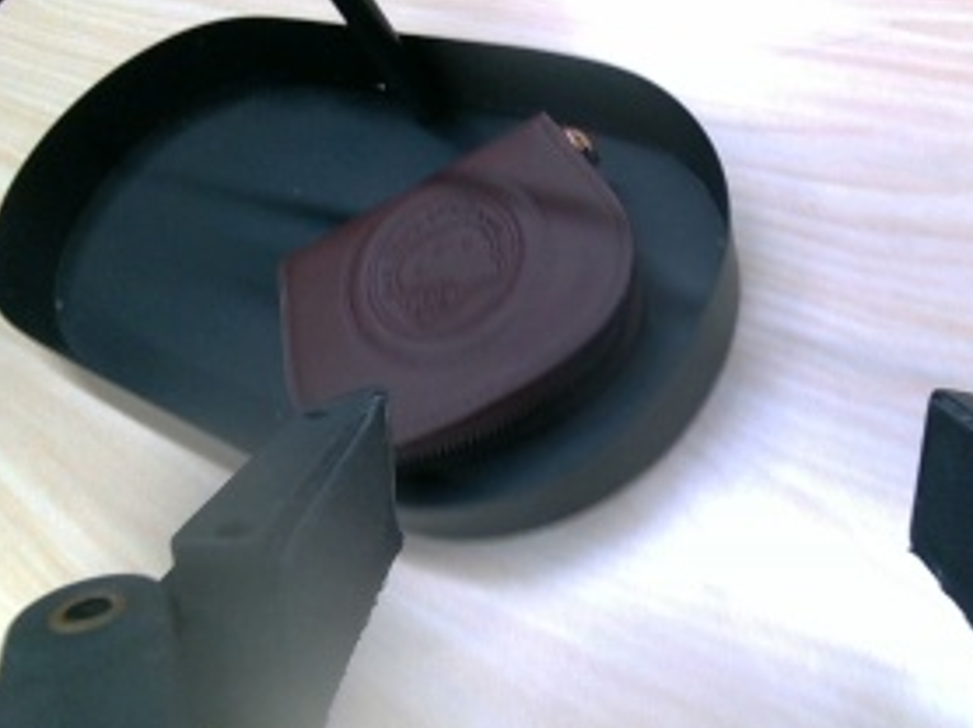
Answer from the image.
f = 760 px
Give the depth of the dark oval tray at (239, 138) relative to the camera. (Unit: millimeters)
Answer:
321
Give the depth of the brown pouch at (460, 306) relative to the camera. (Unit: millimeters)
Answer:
210
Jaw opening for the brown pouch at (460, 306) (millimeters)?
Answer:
104
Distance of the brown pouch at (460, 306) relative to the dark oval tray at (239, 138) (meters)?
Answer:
0.178
